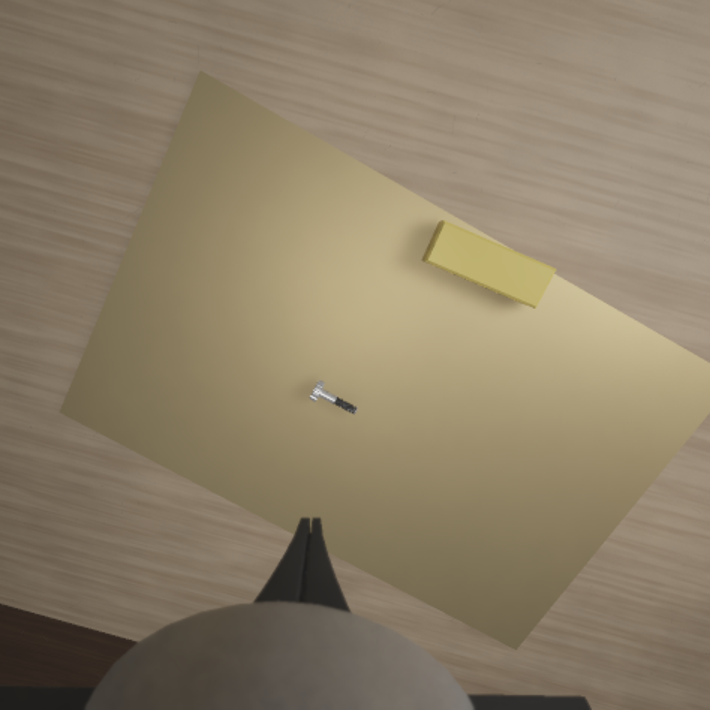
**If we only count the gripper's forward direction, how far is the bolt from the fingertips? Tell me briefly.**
Approx. 143 millimeters.

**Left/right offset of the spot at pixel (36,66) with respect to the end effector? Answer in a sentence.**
My estimate is 173 millimeters left.

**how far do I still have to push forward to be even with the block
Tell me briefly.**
Approx. 130 millimeters.

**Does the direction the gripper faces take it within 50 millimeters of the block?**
no

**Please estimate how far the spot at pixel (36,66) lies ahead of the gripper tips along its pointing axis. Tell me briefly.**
168 millimeters from the fingertips.

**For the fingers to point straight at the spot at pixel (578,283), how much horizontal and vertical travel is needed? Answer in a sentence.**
It needs 155 millimeters right and 66 millimeters up.

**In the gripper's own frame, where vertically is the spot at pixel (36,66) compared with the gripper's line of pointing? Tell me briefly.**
Roughly 193 millimeters up.

